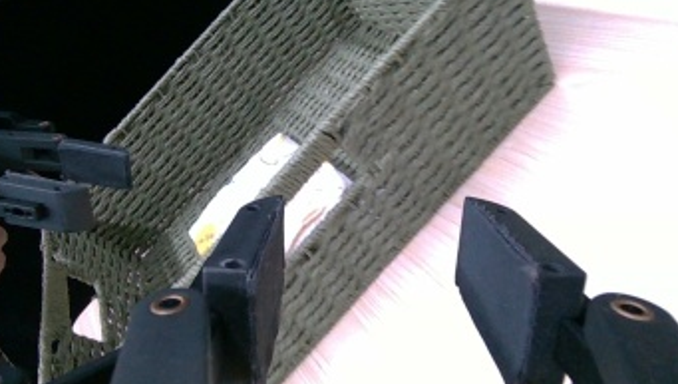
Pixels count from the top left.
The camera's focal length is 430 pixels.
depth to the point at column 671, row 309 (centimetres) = 21.2
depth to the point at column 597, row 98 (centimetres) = 29.5
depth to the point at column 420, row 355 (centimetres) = 26.5
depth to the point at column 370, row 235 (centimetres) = 28.8
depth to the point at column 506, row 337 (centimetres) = 7.9
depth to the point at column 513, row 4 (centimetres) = 26.6
